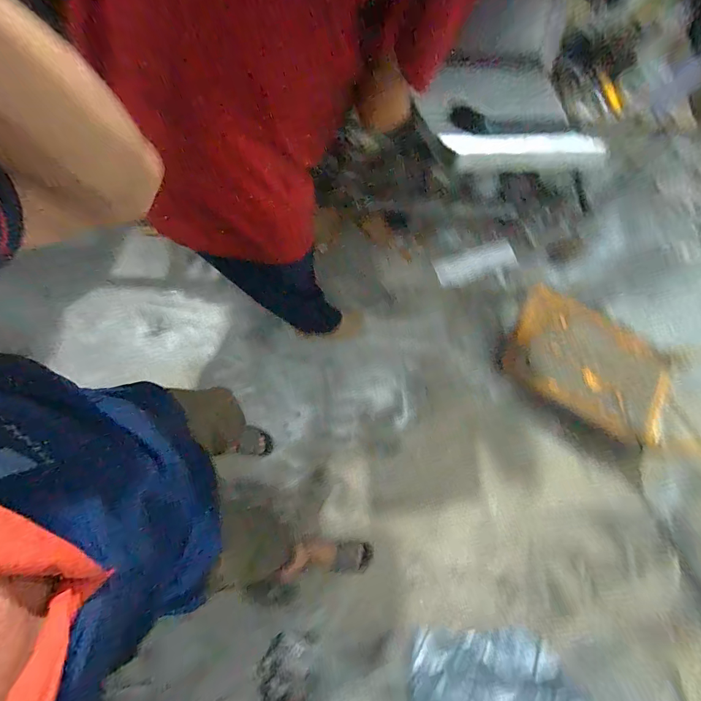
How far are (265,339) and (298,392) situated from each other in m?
0.278

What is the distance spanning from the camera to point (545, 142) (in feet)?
2.481

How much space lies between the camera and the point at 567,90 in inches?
44.46

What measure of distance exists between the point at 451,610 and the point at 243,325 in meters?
1.413

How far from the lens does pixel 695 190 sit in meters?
1.793

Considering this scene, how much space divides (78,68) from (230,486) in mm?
1415

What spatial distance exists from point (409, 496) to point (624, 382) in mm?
961

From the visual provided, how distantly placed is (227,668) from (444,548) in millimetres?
801

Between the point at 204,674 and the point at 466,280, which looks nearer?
the point at 204,674

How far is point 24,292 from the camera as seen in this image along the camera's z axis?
1166 millimetres

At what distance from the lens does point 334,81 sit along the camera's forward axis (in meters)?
0.549

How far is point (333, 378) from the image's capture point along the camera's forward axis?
145.9 centimetres

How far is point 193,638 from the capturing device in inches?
47.97

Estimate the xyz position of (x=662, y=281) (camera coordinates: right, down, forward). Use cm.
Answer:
(177.1, -38.6, 194.5)

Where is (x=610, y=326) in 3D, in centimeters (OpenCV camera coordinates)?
(105.6, -9.2, 139.1)

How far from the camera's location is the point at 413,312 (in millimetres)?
1680

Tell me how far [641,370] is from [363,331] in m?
1.123

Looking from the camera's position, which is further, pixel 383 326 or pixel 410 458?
pixel 383 326

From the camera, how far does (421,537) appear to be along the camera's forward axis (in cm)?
128.9

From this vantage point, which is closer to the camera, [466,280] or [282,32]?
[282,32]

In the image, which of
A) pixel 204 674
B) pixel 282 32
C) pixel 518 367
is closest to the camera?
pixel 282 32

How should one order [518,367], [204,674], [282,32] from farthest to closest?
[518,367] → [204,674] → [282,32]

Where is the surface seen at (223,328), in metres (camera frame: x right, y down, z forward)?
(-0.540, -0.090, 1.552)
